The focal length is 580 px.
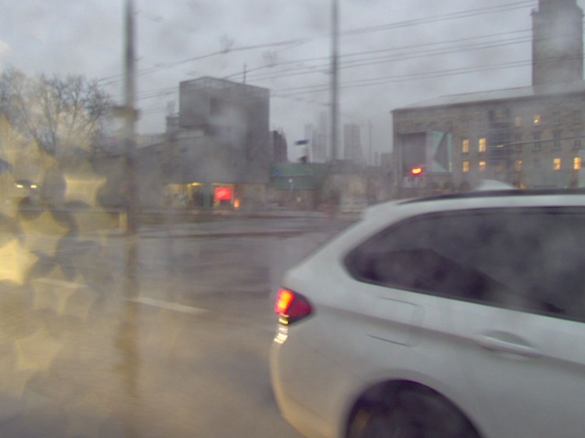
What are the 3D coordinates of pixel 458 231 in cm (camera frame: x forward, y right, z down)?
(251, 72, 5)

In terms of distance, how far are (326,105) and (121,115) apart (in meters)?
12.9

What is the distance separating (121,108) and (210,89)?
4217cm

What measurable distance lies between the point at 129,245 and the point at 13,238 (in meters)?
4.50

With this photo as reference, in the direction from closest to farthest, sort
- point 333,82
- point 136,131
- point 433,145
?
point 136,131 → point 333,82 → point 433,145

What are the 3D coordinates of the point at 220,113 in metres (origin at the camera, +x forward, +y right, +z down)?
(61.39, -7.66, -11.02)

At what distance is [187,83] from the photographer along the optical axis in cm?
6171

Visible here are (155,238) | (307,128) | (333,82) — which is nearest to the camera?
(155,238)

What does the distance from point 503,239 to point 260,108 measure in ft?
213

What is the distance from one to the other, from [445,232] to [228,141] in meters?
60.8

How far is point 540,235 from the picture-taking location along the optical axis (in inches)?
90.8

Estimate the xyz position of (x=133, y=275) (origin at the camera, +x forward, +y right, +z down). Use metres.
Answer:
(19.13, -5.20, 1.77)

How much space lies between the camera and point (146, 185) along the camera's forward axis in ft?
221

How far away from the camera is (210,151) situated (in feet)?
198

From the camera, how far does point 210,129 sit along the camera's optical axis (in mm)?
64114

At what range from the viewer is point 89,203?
248 ft

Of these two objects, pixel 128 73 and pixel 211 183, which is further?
pixel 211 183

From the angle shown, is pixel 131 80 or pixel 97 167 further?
pixel 97 167

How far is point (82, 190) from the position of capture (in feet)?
252

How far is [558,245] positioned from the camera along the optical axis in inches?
88.9

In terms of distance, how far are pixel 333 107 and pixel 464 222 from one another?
1082 inches

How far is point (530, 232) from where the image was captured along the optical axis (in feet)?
7.64

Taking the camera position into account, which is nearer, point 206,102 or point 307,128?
point 307,128
